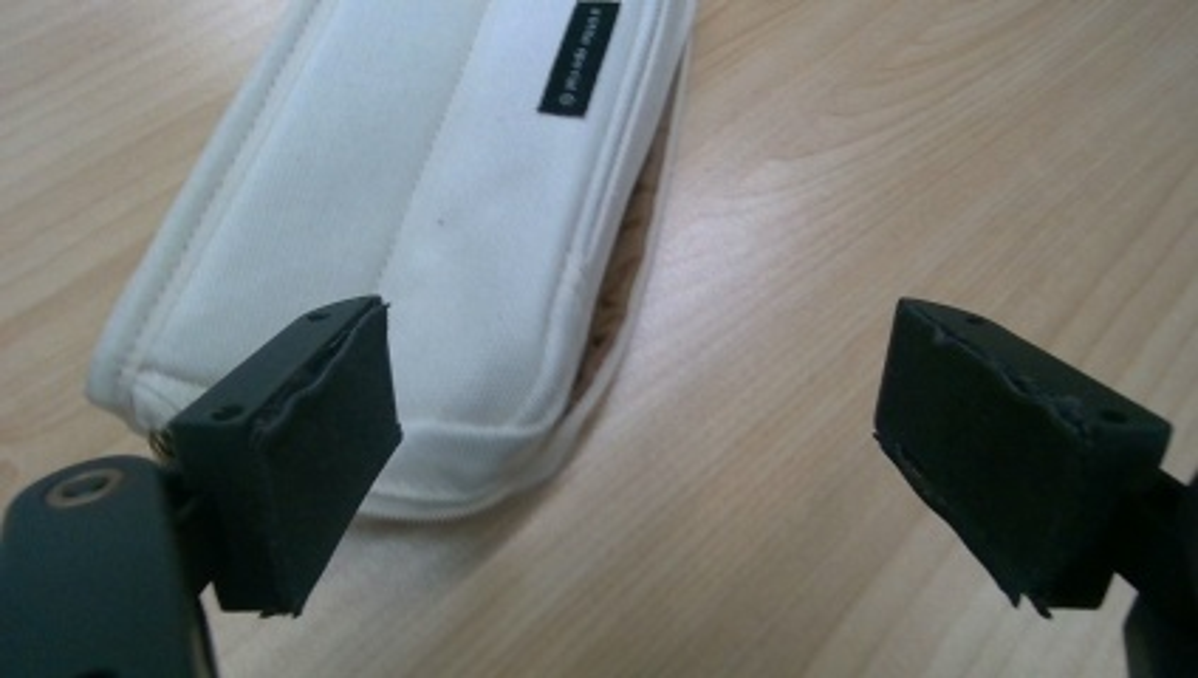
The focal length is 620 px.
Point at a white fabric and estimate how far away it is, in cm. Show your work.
Location: (388, 182)
Edges: (200, 162), (599, 276)
Span in the image = sqrt((599 - 200)^2 + (276 - 162)^2) = 415 px
Physical span ≈ 12.7 cm
Distance = focal length * physical span / span in the image = 620 * 12.7 / 415 = 19.0 cm
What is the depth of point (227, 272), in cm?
17.3
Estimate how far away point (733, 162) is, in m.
0.203
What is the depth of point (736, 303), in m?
0.184
